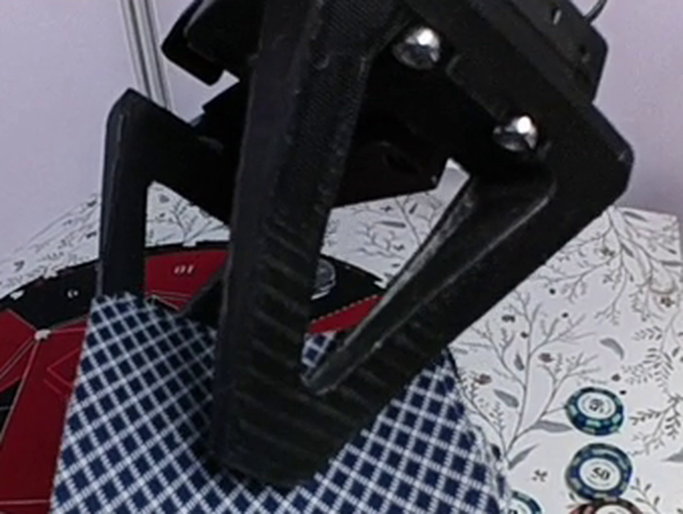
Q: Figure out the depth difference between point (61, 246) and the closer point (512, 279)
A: 0.626 m
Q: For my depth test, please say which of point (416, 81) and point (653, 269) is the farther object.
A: point (653, 269)
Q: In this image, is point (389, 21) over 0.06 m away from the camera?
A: yes
